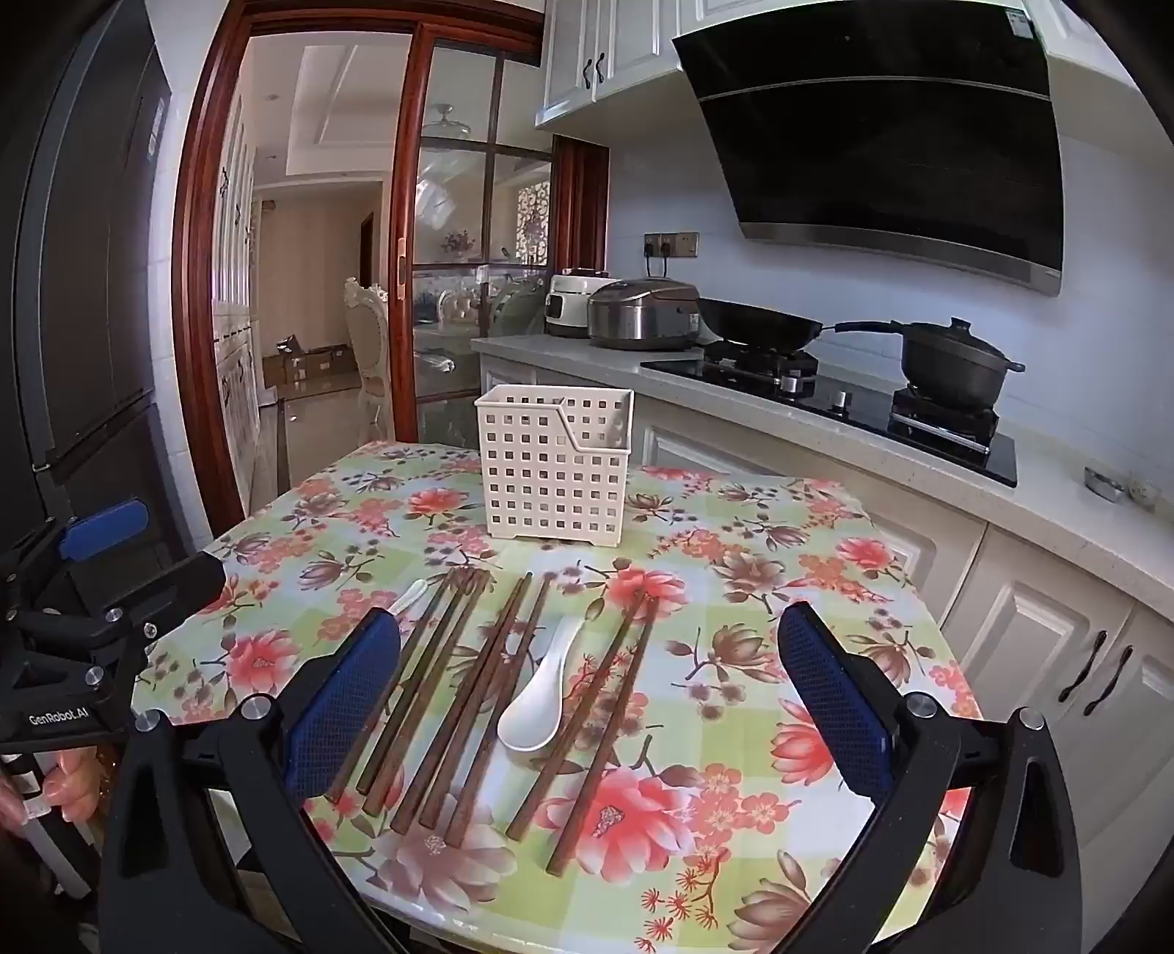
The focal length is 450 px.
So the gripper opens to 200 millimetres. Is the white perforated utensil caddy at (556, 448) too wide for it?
No
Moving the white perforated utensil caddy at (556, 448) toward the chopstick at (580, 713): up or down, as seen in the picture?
down
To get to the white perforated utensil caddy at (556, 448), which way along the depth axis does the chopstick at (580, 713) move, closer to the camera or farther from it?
farther
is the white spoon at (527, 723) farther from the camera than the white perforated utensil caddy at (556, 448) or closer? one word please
closer
